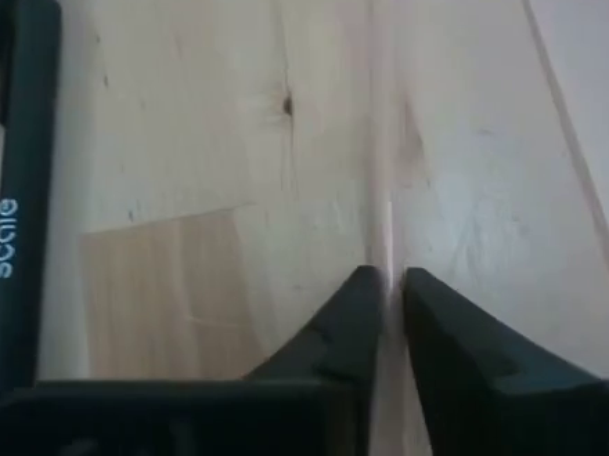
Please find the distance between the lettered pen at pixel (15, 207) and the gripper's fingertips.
8.4cm
